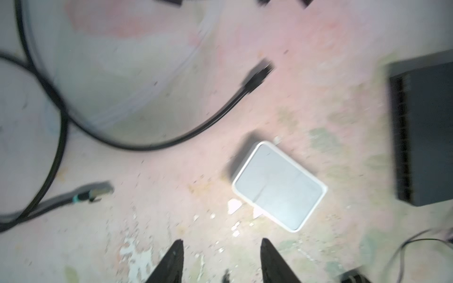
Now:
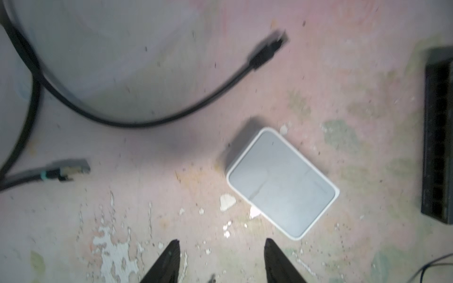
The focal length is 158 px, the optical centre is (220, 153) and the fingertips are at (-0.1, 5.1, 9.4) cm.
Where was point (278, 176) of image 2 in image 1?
[275, 180]
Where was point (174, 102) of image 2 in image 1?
[182, 126]
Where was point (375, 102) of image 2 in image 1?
[350, 110]
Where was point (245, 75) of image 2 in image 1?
[241, 98]
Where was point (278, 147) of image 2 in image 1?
[273, 156]
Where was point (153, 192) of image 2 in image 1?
[170, 204]
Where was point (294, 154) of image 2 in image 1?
[286, 161]
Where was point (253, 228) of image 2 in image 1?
[258, 226]
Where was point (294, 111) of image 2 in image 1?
[284, 124]
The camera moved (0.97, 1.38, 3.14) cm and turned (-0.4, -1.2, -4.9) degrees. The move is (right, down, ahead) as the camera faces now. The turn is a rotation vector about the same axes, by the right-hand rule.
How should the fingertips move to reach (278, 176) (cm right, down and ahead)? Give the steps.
Match in image 1: (275, 180)
Lens distortion: small
Without the rotation = (275, 180) rotated by (0.4, 1.2, 4.9) degrees = (276, 184)
Parallax in y = 184 - 176 = 8 px, too small to triangulate
Estimated depth ~ 16.2 cm
Right of the camera ~ 5.9 cm
Down from the camera ~ 2.1 cm
Offset = (right, down, depth) - fingertips = (5.9, 2.1, 16.2) - (-0.1, 5.1, 9.4) = (6.0, -3.0, 6.8) cm
Would closing now pinch that exact spot? no
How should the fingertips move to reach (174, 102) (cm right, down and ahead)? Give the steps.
Match in image 1: (182, 126)
Lens distortion: small, but non-square pixels can throw off triangulation
Estimated depth ~ 17.6 cm
Right of the camera ~ -5.1 cm
Down from the camera ~ -5.3 cm
Offset = (right, down, depth) - fingertips = (-5.1, -5.3, 17.6) - (-0.1, 5.1, 9.4) = (-5.0, -10.4, 8.2) cm
Would closing now pinch that exact spot? no
